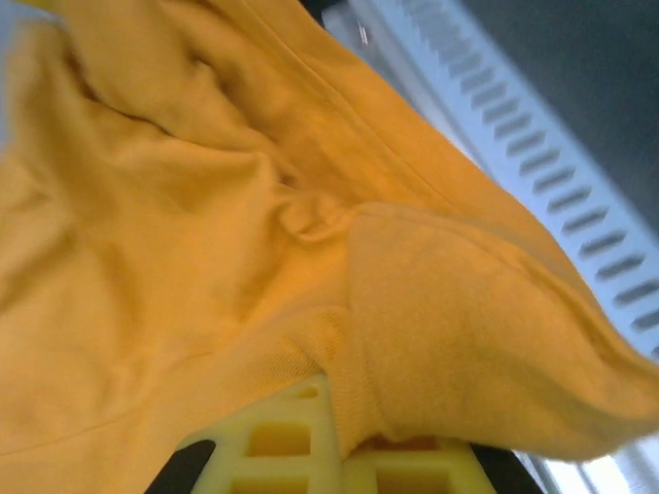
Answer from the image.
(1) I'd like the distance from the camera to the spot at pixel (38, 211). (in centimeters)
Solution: 20.2
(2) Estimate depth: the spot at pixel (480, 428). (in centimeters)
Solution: 6.6
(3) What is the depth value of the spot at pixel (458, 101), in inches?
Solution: 7.8
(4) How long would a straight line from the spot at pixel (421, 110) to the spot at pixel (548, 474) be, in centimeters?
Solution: 16.2
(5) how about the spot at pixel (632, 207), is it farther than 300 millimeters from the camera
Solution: no
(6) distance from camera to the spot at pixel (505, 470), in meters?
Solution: 0.055
